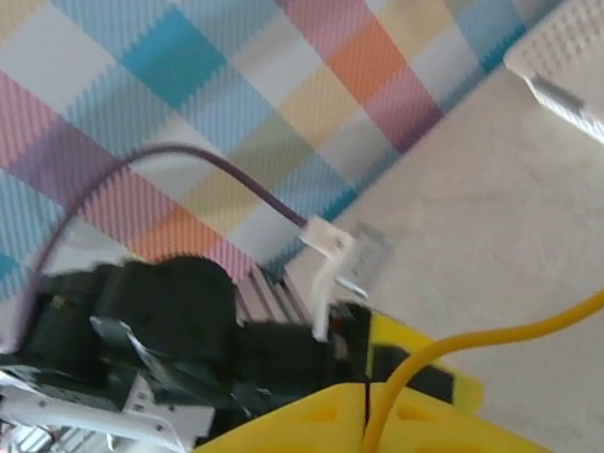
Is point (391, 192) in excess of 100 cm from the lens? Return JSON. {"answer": false}
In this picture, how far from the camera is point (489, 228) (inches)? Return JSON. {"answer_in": 24.5}
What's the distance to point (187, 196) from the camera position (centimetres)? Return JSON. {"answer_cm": 75.7}
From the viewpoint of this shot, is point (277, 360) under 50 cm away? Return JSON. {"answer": true}
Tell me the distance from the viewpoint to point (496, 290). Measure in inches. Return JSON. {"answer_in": 22.7}
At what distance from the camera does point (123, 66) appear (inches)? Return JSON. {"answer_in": 25.4}
